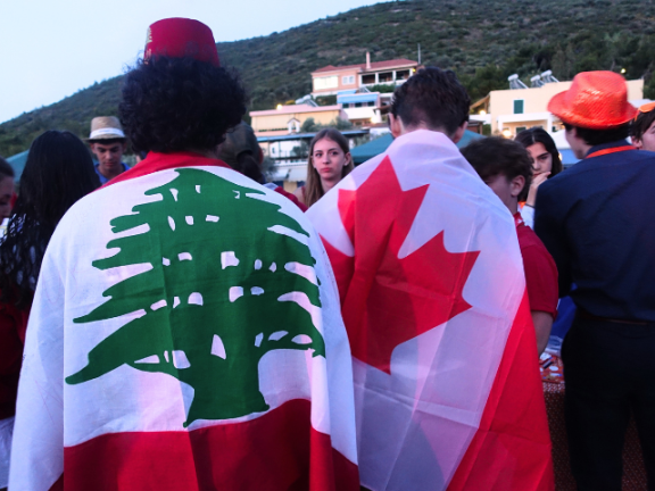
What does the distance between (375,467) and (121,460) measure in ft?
2.64

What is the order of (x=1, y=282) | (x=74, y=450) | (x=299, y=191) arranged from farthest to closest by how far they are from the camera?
(x=299, y=191) → (x=1, y=282) → (x=74, y=450)

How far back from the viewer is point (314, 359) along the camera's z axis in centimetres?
113

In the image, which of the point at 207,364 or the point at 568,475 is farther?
the point at 568,475

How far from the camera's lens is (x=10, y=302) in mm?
1478

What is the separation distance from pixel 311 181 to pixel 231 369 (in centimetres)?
300

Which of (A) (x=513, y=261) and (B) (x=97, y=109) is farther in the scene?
(B) (x=97, y=109)

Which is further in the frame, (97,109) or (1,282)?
(97,109)

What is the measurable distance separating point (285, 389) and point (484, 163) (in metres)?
1.23

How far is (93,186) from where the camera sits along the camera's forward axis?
1783mm

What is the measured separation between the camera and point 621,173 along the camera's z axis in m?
1.91

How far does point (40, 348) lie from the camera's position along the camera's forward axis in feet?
3.36

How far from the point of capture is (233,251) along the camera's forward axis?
1.07 metres

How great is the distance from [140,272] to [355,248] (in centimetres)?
69

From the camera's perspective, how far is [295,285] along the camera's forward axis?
3.71 feet

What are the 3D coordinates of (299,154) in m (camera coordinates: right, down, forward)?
(-1.49, -4.81, 27.04)

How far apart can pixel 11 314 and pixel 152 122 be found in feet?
2.68

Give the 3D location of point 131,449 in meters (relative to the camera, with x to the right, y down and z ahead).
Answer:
(-0.40, 0.42, 1.03)

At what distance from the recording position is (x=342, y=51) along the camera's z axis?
66875 mm

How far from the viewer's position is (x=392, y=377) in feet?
5.01

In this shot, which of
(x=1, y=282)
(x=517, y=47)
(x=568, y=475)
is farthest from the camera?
(x=517, y=47)

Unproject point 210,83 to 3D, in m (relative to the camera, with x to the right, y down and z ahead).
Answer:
(-0.27, -0.38, 1.19)

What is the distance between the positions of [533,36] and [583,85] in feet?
193
